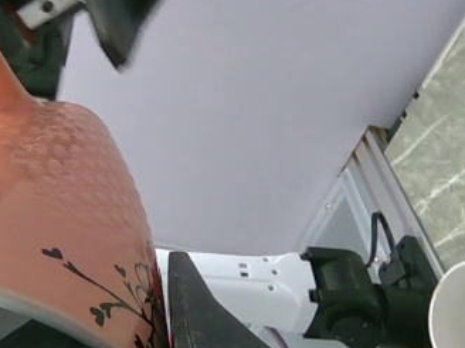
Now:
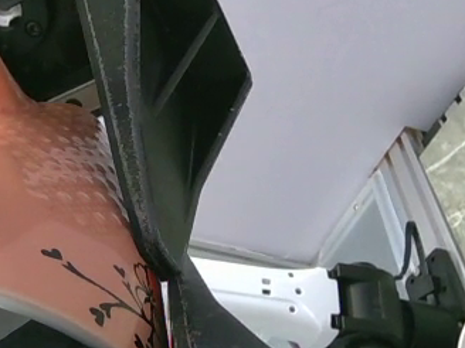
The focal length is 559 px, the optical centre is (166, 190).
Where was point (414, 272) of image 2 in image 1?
[386, 260]
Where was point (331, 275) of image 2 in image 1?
[303, 257]
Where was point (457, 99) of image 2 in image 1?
[415, 95]
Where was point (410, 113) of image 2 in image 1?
[373, 109]
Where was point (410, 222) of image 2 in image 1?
[378, 212]
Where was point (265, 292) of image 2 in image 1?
[243, 274]
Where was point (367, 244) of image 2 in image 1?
[340, 240]
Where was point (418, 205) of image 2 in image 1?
[386, 197]
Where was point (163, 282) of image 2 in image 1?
moved
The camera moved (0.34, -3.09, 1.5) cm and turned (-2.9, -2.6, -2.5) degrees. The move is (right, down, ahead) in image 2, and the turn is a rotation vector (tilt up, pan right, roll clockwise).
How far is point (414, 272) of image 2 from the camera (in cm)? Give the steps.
Same point in image 1: (386, 260)
Lens distortion: small
With the camera's turn undone = (386, 260) rotated by (2.9, 2.6, 2.5) degrees = (412, 243)
Disparity in y = 243 - 272 = -29 px
Pixels from centre = 243 - 190 = 53 px
Depth = (focal length * move down - pixels from centre * move ahead) / disparity = (559 * (-3.09) - 53 * 1.5) / (-29) = (-1727.31 - 79.5) / (-29) = -1806.81 / (-29) = 62.3 cm
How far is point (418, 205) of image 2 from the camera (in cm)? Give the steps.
Same point in image 1: (386, 197)
Lens distortion: small
With the camera's turn undone = (386, 197) rotated by (2.9, 2.6, 2.5) degrees = (416, 179)
Disparity in y = 179 - 205 = -26 px
Pixels from centre = 179 - 190 = -11 px
Depth = (focal length * move down - pixels from centre * move ahead) / disparity = (559 * (-3.09) - (-11) * 1.5) / (-26) = (-1727.31 - (-16.5)) / (-26) = -1710.81 / (-26) = 65.8 cm
